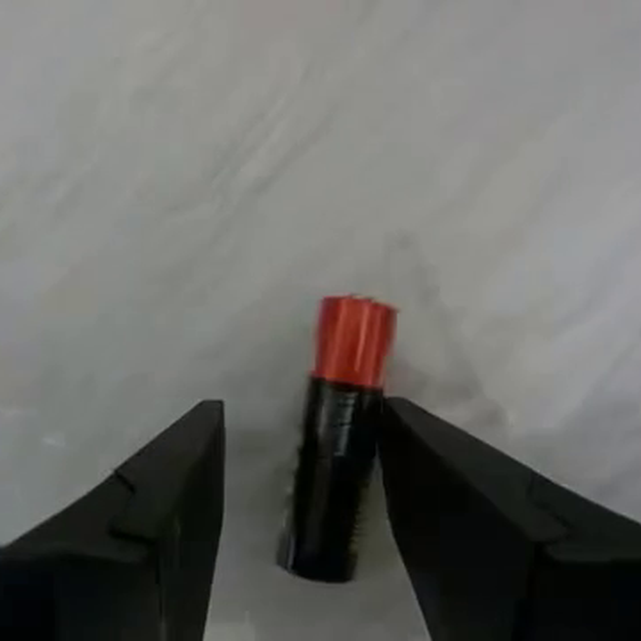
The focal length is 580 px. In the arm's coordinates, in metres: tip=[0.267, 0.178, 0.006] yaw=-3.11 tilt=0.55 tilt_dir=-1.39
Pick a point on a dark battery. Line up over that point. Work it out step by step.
Dark battery: at (339, 444)
Spot straight below the gripper: (297, 426)
Gap right in the image ≈ 0.007 m
Gap up in the image ≈ -0.003 m
Image right, in the arm's axes = (cos(yaw), sin(yaw)) = (cos(-3.11), sin(-3.11)) = (-1.000, -0.032)
Image up, in the arm's axes = (-sin(yaw), cos(yaw)) = (0.032, -1.000)
Move = gap right × image right + gap up × image up = 0.007 × (-1.000, -0.032) + (-0.003) × (0.032, -1.000) = (-0.007, 0.003) m
Target = tip + move = (0.267, 0.178) + (-0.007, 0.003) = (0.260, 0.181) m
Distance to move = √((-0.007)² + 0.003²) = 0.008 m
Lined up before the move (within 0.02 m)? 0.008 < 0.02, so yes
